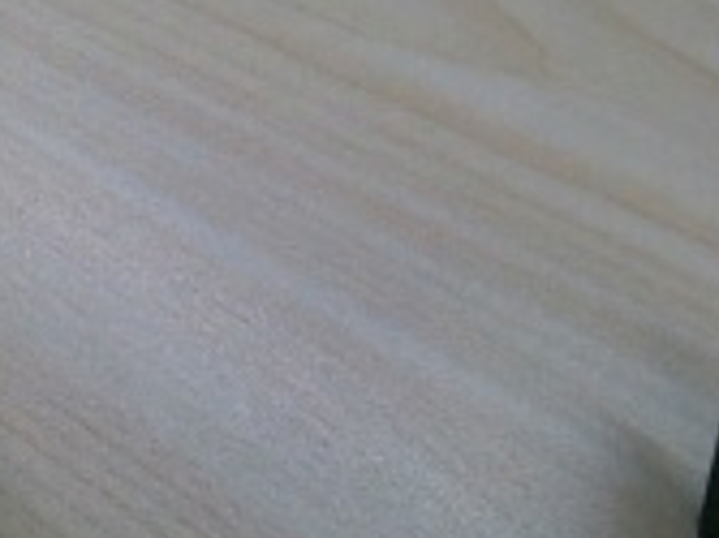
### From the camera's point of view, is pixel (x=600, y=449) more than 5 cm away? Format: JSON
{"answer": true}

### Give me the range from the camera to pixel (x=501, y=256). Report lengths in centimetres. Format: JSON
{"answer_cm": 11.9}

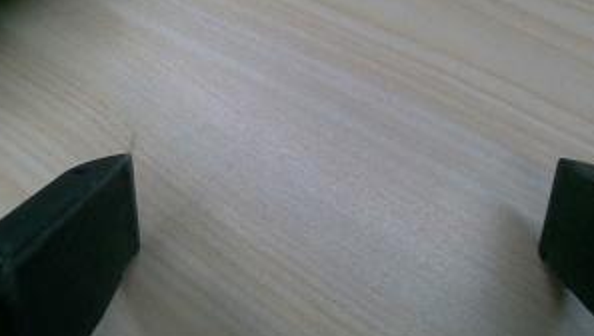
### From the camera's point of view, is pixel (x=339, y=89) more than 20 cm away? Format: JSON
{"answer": false}

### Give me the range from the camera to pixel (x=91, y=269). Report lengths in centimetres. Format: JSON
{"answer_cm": 7.0}

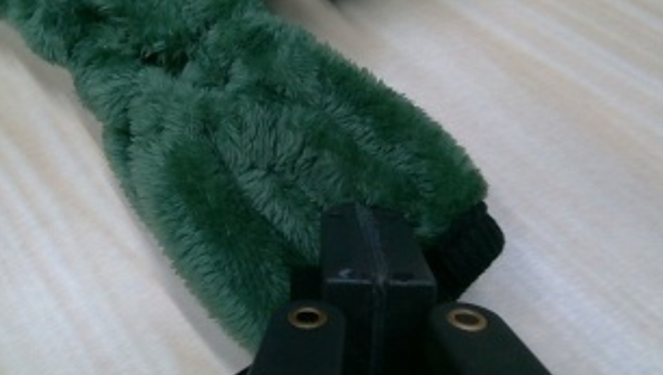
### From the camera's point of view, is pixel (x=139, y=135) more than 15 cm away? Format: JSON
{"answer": false}

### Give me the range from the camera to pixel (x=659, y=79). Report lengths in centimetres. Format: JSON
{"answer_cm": 13.3}

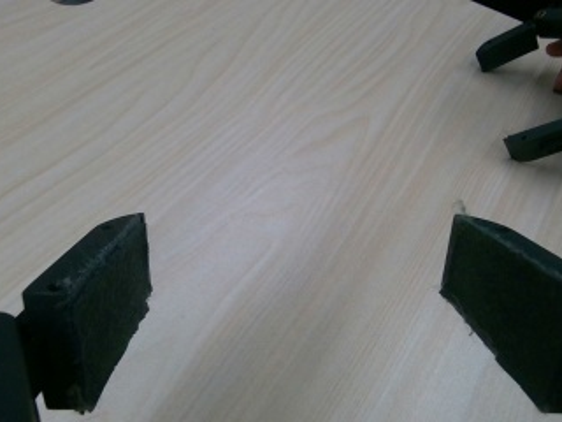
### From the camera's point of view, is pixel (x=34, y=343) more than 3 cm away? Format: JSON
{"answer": true}

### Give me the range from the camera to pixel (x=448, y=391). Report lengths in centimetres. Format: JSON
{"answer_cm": 18.7}

